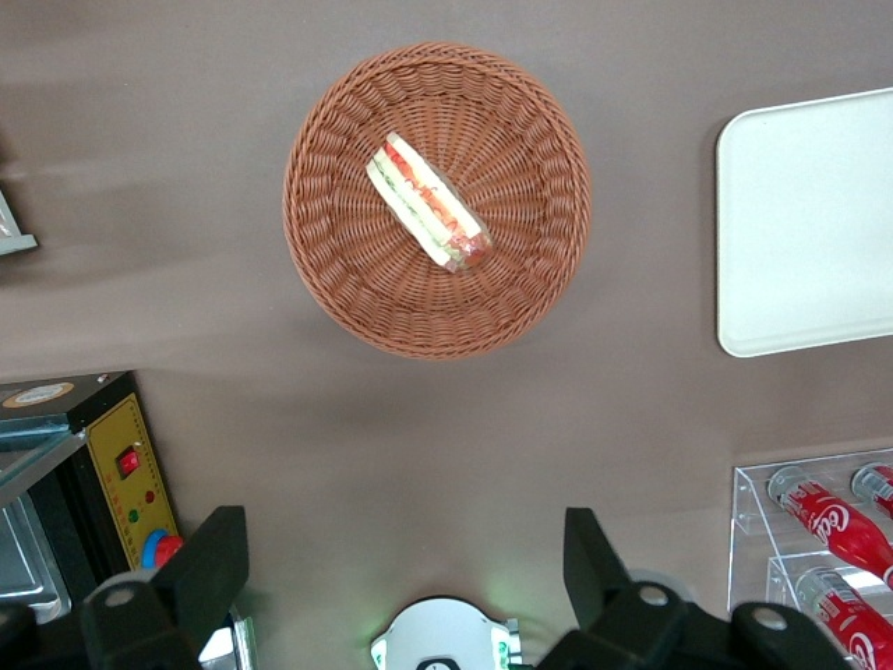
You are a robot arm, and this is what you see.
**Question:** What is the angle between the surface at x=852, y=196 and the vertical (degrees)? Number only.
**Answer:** 90

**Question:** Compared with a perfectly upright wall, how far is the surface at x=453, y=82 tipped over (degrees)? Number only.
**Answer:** 26

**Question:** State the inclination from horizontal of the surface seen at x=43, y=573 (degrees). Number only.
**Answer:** 10

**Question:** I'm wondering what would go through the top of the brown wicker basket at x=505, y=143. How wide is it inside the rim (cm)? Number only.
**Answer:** 27.2

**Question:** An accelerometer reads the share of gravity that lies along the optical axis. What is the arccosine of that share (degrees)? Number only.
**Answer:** 17

